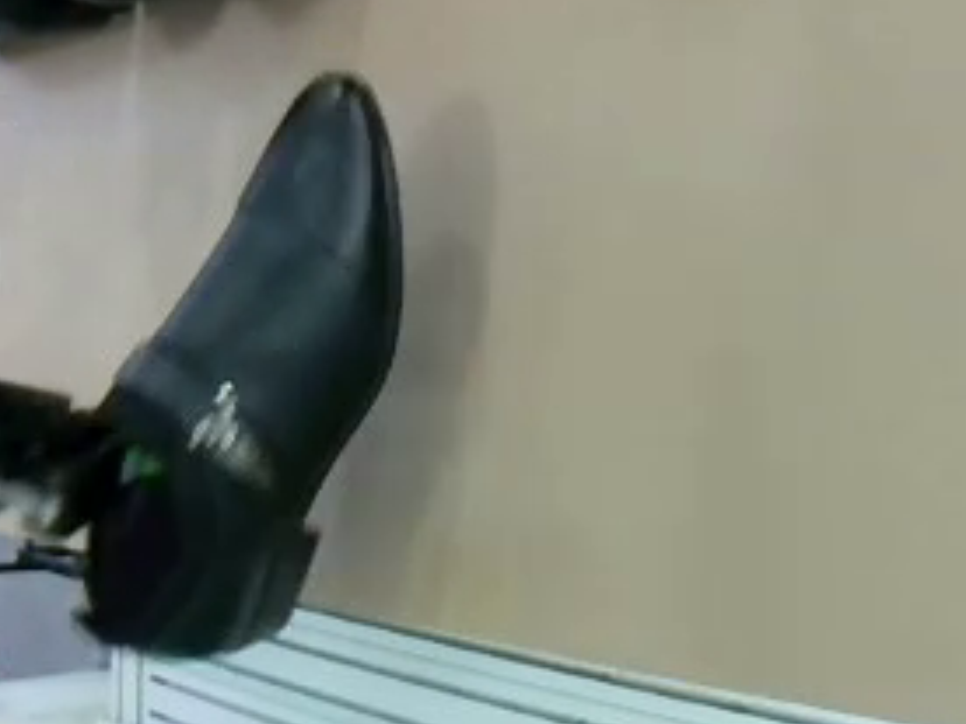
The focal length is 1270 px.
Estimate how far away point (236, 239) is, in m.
0.532
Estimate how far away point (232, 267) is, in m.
0.525
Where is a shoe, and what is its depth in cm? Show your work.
Position in the image: (236, 407)
Edge pixels: (140, 647), (367, 86)
Size in the image = √((367 − 140)² + (647 − 86)²) = 605 px
Real size ≈ 26.6 cm
Distance = focal length × real size ÷ size in the image = 1270 × 26.6 ÷ 605 = 55.8 cm
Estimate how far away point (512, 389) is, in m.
0.571
